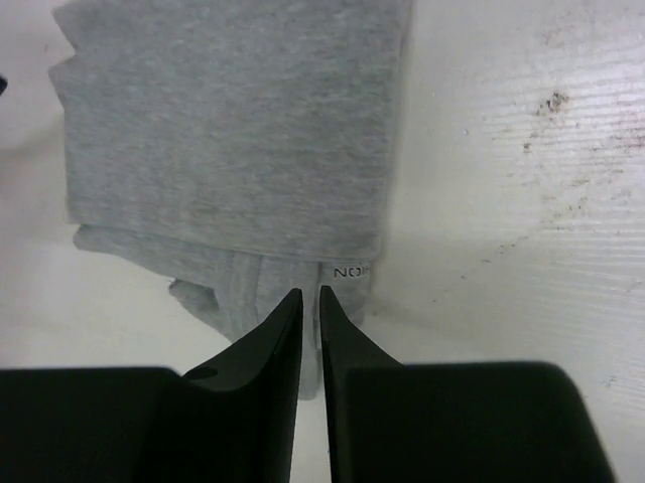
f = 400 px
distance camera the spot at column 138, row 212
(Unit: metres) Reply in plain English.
The distance between the camera and the spot at column 138, row 212 comes out to 0.237 meters.
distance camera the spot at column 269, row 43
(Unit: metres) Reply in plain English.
The distance between the camera and the spot at column 269, row 43 comes out to 0.190 meters.
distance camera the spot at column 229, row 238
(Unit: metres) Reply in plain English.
The distance between the camera and the spot at column 229, row 238 comes out to 0.211 meters.
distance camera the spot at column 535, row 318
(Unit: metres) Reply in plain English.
The distance between the camera and the spot at column 535, row 318 comes out to 0.162 meters.
